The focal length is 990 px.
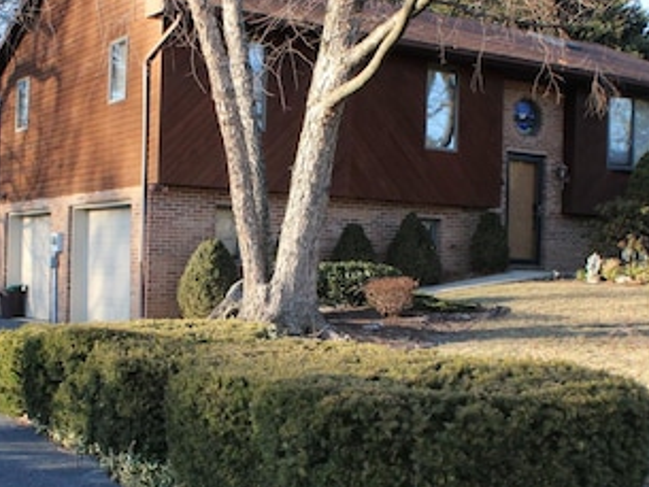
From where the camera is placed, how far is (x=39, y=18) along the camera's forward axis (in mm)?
21018

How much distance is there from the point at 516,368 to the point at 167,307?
427 inches

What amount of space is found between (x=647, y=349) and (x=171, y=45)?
8.99 m

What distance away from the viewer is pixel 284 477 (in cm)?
505

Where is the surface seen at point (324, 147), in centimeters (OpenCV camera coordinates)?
(-1, -102, 1066)

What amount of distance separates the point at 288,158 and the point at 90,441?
10.7 m

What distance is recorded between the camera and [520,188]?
21526 mm

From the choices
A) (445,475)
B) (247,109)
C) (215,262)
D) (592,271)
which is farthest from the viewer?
(592,271)

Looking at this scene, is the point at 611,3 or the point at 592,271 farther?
the point at 592,271

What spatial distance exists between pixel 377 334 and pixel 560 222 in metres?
10.5

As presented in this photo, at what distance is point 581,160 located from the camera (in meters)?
21.9

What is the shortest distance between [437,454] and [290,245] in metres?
6.36

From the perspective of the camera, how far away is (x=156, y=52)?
52.8ft

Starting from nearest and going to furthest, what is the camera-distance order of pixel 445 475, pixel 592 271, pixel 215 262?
pixel 445 475 < pixel 215 262 < pixel 592 271

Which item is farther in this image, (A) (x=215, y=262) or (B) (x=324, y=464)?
(A) (x=215, y=262)

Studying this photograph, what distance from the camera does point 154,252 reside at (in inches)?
637

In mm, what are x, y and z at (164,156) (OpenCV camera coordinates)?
(-2610, -1422, 16120)

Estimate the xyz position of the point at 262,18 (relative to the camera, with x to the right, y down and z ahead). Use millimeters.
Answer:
(-973, -3509, 15593)

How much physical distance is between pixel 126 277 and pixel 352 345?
10.4 metres

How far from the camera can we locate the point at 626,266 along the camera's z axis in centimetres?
1877

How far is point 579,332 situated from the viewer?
489 inches

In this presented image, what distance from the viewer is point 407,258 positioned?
18460mm

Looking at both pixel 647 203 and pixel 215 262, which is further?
pixel 647 203
